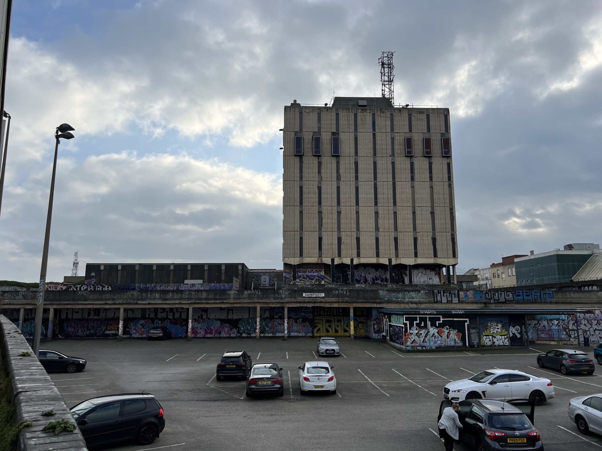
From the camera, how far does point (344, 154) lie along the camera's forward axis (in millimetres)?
67000

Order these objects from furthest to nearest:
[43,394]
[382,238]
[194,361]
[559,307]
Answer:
[382,238]
[559,307]
[194,361]
[43,394]

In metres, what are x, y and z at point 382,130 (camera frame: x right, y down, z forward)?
(13.29, -15.59, 68.31)

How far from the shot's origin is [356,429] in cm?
1391

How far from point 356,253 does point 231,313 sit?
2455 cm

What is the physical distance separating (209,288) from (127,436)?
147 ft

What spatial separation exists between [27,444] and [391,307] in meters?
40.2

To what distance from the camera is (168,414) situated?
16078 millimetres

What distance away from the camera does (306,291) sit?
4500cm

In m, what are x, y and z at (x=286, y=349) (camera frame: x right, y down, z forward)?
(-1.35, 11.34, 38.38)

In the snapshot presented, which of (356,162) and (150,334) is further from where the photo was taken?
(356,162)

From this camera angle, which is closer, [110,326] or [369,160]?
[110,326]

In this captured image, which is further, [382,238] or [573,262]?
[573,262]

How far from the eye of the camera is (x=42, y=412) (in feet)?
21.7

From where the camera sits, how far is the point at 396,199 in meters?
66.8

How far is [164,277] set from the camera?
6475cm

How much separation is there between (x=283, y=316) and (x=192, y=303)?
1040 cm

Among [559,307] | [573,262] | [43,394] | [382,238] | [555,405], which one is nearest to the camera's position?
[43,394]

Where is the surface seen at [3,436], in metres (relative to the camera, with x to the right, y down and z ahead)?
(-4.39, 3.11, 6.19)

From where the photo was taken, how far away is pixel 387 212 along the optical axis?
66.4 metres

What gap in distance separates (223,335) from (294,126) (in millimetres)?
35712

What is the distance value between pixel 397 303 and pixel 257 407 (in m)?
28.9

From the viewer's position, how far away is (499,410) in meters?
11.7
